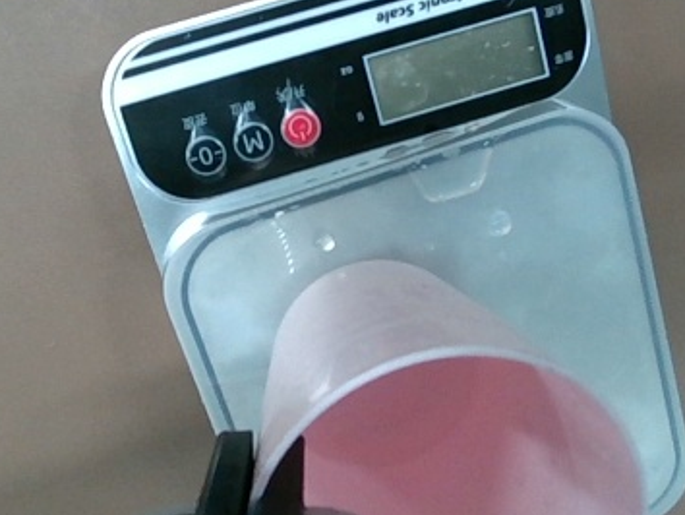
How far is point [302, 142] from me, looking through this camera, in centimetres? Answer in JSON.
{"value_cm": 20.7}
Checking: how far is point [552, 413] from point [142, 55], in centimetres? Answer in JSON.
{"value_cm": 13.8}
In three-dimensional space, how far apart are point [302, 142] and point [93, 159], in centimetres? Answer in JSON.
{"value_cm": 7.1}
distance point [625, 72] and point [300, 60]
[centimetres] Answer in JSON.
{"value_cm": 11.8}
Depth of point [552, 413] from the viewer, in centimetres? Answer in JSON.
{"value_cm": 18.0}
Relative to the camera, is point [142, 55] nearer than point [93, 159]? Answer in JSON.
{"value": true}
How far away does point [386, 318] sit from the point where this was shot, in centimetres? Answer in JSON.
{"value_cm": 16.4}
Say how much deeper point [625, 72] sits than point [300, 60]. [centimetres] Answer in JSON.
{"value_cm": 5.0}
